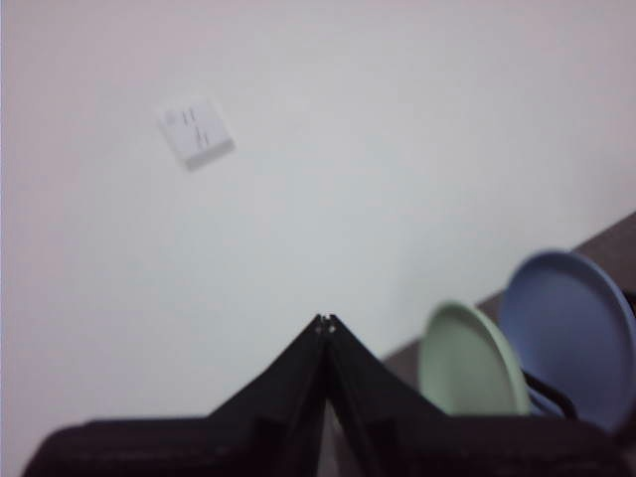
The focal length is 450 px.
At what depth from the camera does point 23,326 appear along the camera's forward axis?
2.316 feet

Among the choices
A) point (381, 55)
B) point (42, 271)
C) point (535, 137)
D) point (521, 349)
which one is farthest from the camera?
point (535, 137)

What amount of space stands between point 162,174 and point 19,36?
283 mm

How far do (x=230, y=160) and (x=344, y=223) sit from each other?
8.65 inches

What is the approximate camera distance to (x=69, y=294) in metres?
0.714

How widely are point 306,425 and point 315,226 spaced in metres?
0.687

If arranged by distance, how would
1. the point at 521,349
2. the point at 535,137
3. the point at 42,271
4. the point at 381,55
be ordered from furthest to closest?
the point at 535,137 → the point at 381,55 → the point at 42,271 → the point at 521,349

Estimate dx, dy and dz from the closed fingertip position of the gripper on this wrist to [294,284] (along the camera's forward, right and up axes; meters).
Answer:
(0.649, -0.054, -0.052)

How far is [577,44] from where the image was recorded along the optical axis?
0.840 metres

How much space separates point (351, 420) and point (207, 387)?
746 millimetres

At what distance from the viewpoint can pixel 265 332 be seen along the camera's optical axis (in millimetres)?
781

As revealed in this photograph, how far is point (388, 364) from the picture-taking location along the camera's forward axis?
796 millimetres

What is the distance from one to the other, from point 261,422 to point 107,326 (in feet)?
2.494

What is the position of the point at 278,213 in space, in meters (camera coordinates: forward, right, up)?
(0.764, -0.079, 0.044)

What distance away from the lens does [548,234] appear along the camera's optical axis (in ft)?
2.852

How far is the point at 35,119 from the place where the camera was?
68.2cm

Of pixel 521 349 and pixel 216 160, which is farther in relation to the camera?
pixel 216 160

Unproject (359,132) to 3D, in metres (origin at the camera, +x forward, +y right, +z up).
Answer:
(0.778, 0.058, 0.184)

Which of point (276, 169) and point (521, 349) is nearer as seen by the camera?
point (521, 349)

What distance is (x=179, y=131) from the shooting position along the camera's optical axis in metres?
0.721

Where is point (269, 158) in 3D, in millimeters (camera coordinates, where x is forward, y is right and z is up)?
(752, -93, 135)

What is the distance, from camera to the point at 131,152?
2.334ft

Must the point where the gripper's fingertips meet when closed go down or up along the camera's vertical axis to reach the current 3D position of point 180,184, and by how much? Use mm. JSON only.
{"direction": "up", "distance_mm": 116}

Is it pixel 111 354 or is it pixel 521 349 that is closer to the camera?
pixel 521 349

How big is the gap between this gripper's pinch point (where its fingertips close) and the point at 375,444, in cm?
6.4

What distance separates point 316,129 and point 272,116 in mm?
76

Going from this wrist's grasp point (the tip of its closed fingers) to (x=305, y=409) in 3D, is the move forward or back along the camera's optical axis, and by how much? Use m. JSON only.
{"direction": "back", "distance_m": 0.042}
